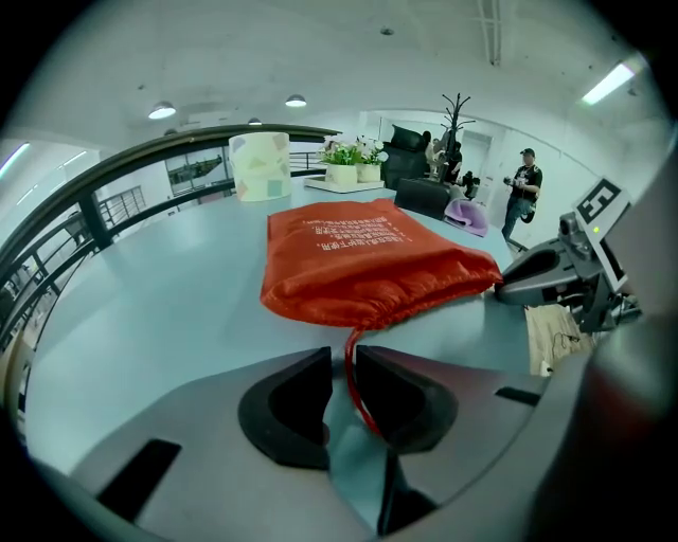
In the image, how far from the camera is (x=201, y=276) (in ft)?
0.518

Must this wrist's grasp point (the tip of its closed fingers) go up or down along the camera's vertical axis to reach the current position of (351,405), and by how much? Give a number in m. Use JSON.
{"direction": "down", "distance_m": 0.050}

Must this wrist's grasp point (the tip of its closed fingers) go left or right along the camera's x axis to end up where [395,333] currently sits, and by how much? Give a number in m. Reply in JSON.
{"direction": "right", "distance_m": 0.038}

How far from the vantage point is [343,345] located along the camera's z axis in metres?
0.124

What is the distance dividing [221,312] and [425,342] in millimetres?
180

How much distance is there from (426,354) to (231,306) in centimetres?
17.5

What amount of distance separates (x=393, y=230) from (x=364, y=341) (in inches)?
7.38

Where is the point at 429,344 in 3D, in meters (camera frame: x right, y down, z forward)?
(0.073, 0.063, 0.114)

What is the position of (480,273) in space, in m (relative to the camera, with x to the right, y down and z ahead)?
(0.160, 0.006, 0.149)

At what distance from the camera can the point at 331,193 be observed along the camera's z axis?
19.90 inches

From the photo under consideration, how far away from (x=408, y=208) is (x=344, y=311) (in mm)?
403

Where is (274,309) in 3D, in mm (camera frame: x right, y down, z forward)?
(-50, 32, 115)

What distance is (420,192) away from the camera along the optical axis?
0.374m

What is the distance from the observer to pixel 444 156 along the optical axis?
1294 millimetres

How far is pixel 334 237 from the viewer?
0.207 m

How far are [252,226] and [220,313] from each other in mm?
201

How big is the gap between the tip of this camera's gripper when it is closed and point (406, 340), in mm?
46

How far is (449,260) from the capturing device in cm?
14.8

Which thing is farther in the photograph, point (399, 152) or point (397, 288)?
point (399, 152)

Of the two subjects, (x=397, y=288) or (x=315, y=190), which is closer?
(x=397, y=288)

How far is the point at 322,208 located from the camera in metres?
0.281

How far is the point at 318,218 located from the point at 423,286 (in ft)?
0.602

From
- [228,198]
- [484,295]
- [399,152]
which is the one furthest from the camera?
[399,152]

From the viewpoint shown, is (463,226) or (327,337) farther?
(463,226)

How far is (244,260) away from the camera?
0.188 meters

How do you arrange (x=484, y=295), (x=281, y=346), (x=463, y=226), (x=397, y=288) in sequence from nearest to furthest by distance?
(x=281, y=346) < (x=397, y=288) < (x=484, y=295) < (x=463, y=226)

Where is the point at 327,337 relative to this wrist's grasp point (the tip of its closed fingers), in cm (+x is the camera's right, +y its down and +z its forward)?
(-1.8, 0.0, 0.8)
